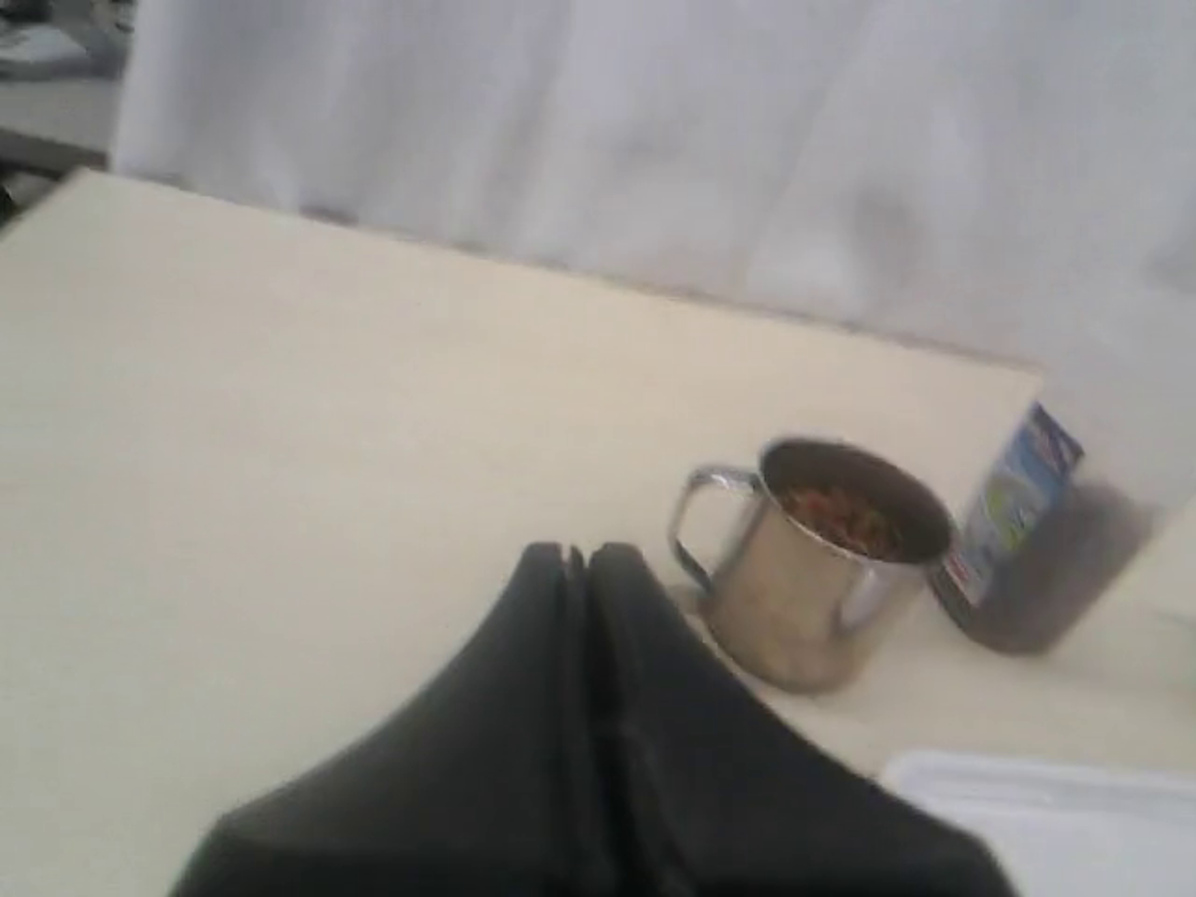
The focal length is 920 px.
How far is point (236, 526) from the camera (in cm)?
37.9
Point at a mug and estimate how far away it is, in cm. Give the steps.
Pixel: (798, 608)
Endpoints: (694, 473), (894, 620)
Apparent size = √((894 - 694)² + (620 - 473)²) = 248 px
Physical size ≈ 9.6 cm
Distance = focal length · physical size / apparent size = 920 · 9.6 / 248 = 35.6 cm
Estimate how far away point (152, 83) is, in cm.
58.4
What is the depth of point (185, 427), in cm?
42.3
